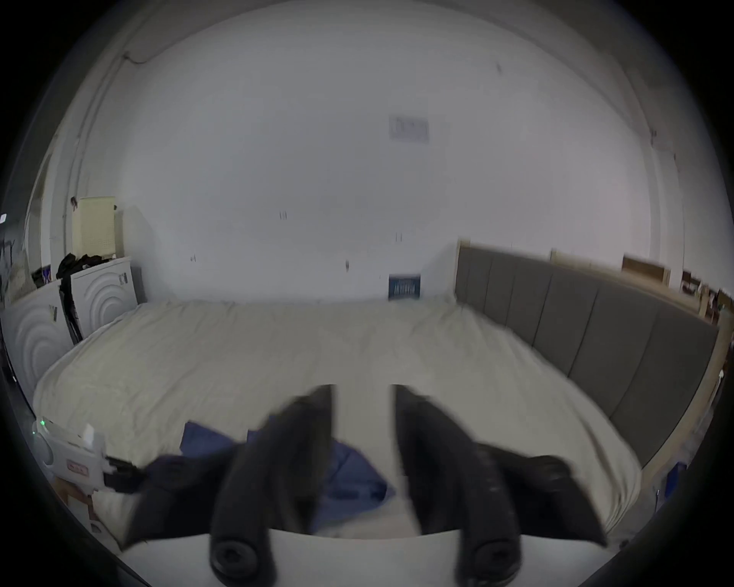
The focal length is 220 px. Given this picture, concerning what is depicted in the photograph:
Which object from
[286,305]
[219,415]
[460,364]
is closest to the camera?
[219,415]

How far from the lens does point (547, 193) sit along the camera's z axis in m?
1.05

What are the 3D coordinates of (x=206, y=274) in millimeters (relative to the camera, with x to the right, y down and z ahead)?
(-984, -123, 1093)

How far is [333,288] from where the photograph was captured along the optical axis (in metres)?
1.16

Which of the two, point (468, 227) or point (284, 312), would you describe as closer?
point (284, 312)

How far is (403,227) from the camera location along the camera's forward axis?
1.09 metres

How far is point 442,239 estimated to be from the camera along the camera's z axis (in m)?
1.12

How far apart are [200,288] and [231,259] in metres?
0.32

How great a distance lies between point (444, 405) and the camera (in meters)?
0.40

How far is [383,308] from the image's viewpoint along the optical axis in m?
0.98

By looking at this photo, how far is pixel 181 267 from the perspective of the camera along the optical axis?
106.7cm

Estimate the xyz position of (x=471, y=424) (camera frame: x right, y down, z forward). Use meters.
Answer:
(0.203, 0.252, 0.340)

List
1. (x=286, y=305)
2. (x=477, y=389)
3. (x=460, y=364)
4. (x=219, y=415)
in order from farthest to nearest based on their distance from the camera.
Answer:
(x=286, y=305), (x=460, y=364), (x=477, y=389), (x=219, y=415)

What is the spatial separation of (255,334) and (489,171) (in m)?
1.46

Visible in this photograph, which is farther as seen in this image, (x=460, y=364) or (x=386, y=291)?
(x=386, y=291)

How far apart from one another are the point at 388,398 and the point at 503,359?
0.34 m

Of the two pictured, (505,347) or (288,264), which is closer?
(505,347)

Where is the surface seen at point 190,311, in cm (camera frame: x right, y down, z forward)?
(-92.6, 8.9, 88.8)

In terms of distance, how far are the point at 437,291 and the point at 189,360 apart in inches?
47.00

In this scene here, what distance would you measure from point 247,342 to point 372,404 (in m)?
0.48

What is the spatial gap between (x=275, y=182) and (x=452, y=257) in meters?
1.05

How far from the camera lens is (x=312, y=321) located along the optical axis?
83.2 centimetres

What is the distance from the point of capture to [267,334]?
2.362 ft
